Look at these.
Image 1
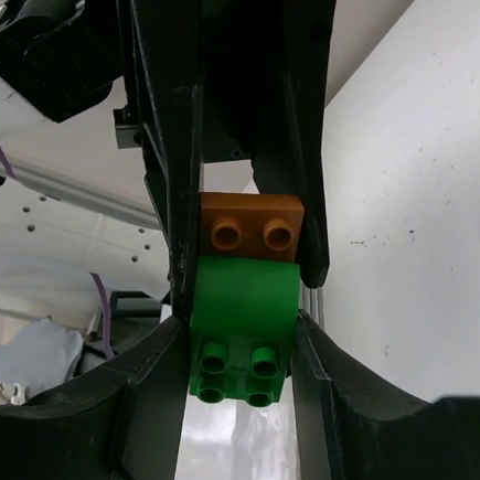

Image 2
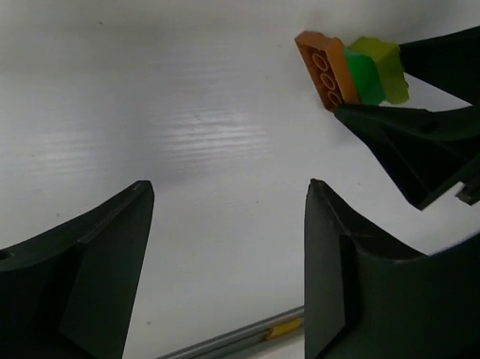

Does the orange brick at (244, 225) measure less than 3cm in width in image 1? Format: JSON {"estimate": true}
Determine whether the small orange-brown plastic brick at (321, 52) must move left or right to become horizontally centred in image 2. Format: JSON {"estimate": "left"}
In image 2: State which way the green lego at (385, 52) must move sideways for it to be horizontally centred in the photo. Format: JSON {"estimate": "left"}
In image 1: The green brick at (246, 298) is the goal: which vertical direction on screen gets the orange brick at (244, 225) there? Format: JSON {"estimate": "down"}
